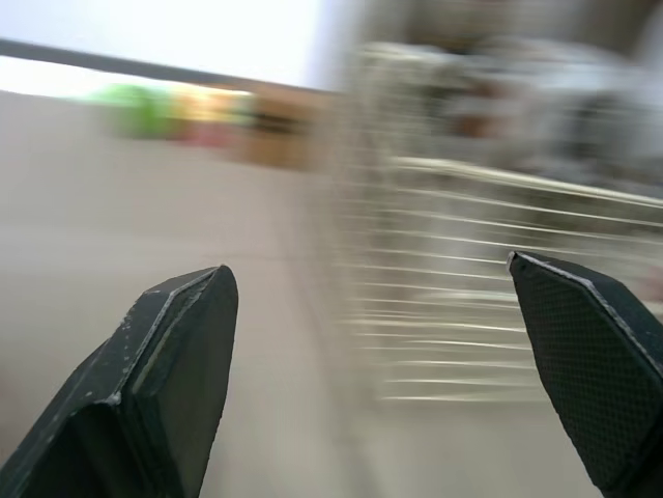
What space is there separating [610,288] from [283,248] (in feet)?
0.962

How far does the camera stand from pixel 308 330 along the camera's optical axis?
26.7cm

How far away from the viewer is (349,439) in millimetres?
208

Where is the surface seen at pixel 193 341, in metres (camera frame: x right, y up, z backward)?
(-0.023, -0.016, -0.068)

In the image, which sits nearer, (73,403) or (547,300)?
(73,403)

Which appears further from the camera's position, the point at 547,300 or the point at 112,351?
the point at 547,300

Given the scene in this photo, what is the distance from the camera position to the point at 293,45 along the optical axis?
0.725 meters

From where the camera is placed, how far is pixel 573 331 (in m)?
0.075

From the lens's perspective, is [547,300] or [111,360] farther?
[547,300]

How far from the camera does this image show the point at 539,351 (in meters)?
0.089

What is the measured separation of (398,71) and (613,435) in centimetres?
24.6

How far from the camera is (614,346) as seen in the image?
64mm

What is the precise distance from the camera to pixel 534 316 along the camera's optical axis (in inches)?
3.60

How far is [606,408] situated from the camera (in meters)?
0.066

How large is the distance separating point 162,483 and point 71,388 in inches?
0.76

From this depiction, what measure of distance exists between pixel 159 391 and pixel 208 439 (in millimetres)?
20

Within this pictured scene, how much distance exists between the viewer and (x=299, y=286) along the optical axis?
306mm

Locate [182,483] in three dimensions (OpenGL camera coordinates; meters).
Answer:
(-0.024, -0.037, -0.063)

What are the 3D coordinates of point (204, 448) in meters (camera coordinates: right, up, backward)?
(-0.023, -0.035, -0.071)

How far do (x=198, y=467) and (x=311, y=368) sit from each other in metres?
0.176
